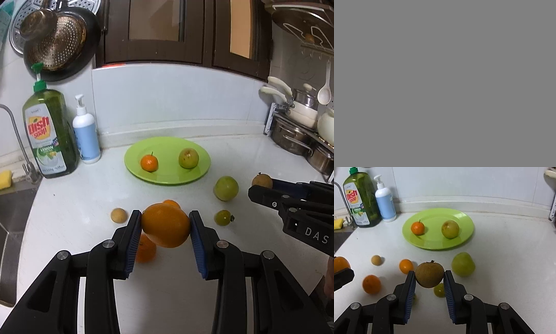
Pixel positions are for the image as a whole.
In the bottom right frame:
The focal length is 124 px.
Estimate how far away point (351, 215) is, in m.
0.474
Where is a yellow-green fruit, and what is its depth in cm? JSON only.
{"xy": [449, 228], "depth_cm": 31.4}
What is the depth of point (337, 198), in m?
0.528
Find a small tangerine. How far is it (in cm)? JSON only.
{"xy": [417, 227], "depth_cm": 35.0}
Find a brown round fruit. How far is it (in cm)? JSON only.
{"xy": [429, 274], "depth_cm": 10.8}
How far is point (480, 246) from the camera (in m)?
0.312
